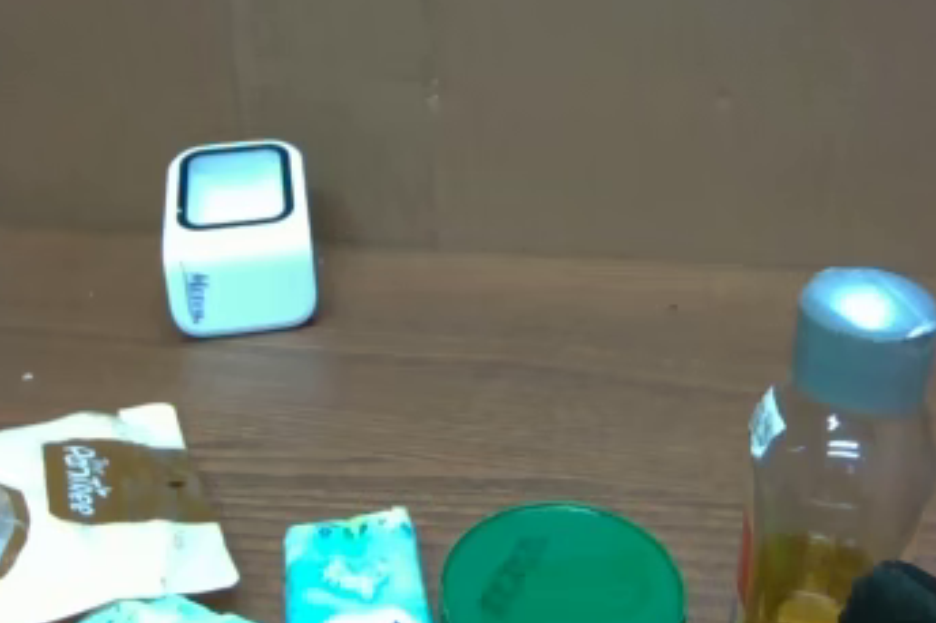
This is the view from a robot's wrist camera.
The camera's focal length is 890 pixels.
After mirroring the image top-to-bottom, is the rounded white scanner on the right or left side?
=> left
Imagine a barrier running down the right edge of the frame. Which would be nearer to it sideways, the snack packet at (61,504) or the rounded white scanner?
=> the rounded white scanner
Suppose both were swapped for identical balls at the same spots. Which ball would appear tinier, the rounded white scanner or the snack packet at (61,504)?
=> the rounded white scanner
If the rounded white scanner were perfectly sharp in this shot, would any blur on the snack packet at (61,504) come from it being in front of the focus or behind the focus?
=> in front of the focus
